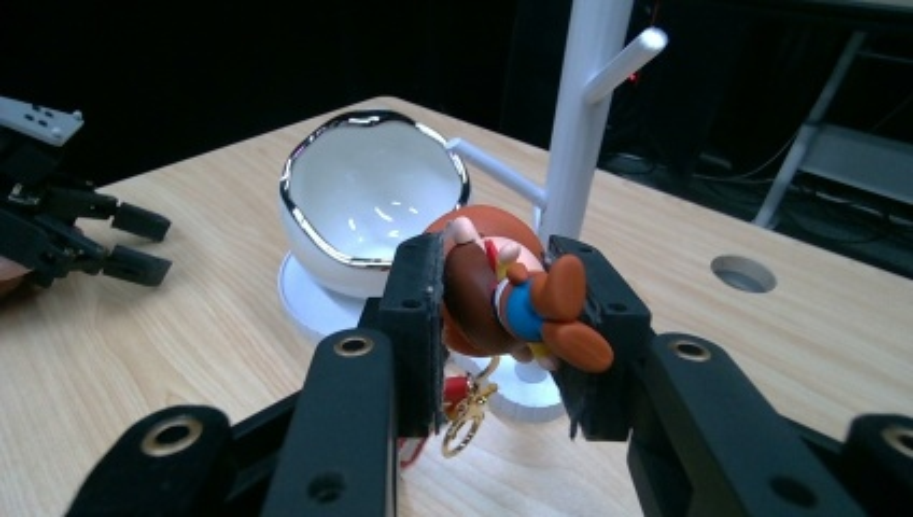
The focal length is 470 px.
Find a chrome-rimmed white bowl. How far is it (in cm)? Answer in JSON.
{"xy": [375, 177], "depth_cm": 36.3}
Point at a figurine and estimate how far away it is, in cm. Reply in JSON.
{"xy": [511, 302], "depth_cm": 8.8}
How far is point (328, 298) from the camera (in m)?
0.342
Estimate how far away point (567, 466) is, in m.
0.256
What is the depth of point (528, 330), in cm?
8.5
